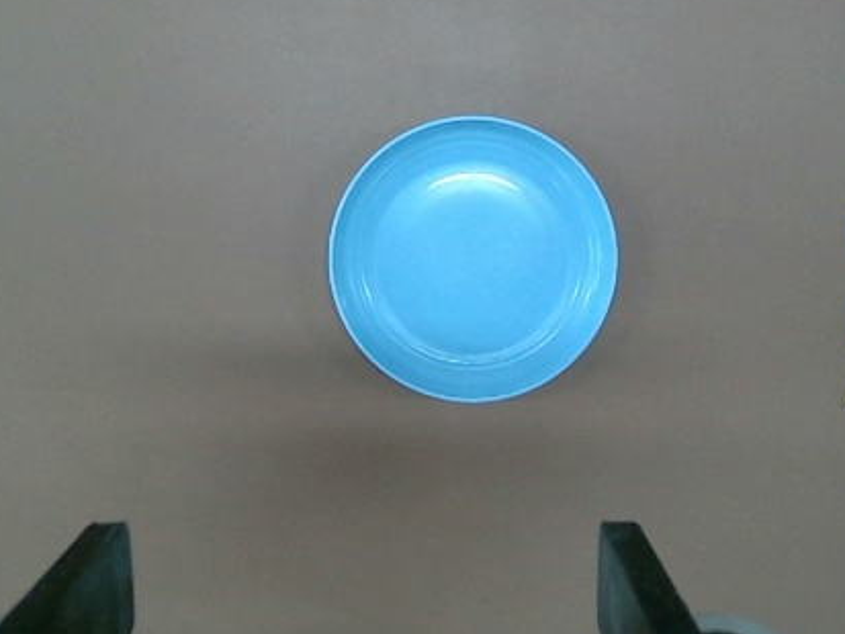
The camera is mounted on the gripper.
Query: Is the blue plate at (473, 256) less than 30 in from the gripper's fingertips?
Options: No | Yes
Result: Yes
